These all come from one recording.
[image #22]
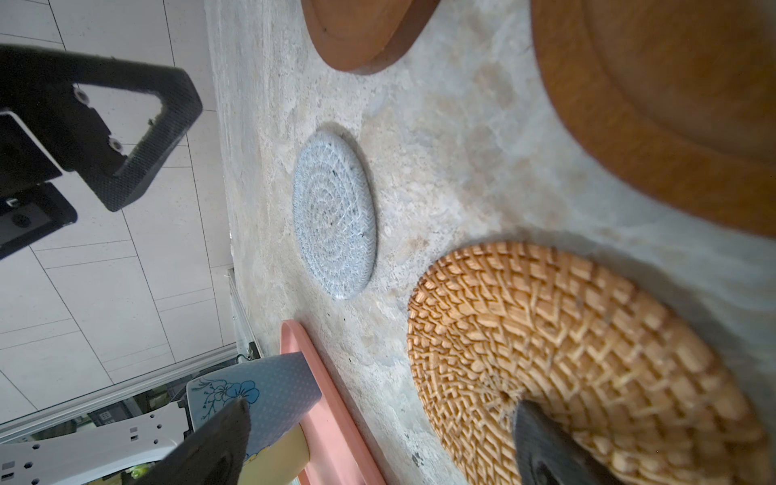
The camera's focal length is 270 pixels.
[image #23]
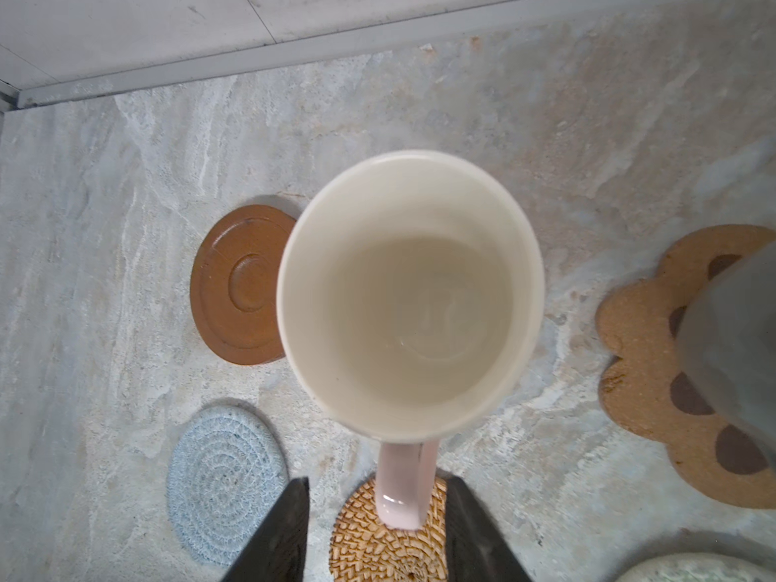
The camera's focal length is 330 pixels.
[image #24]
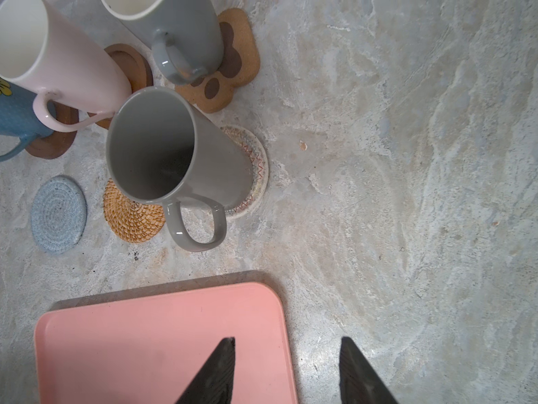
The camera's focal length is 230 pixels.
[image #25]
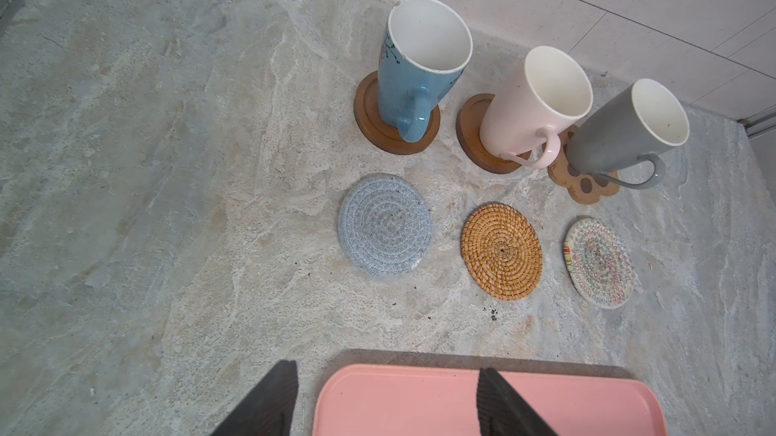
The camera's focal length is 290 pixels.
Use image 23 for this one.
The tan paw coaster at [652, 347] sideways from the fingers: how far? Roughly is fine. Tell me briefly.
14 cm right or so.
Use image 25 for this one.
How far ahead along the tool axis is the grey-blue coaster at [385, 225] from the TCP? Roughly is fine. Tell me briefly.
Estimated 21 cm.
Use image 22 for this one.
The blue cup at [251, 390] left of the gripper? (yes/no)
Yes
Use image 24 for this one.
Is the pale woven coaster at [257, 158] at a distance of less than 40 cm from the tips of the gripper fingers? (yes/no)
Yes
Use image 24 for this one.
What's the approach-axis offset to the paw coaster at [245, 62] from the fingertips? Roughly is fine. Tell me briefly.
Approximately 27 cm.
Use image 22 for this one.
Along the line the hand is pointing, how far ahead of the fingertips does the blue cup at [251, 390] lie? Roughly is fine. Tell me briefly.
11 cm more.
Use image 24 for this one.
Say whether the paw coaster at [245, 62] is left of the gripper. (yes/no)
Yes
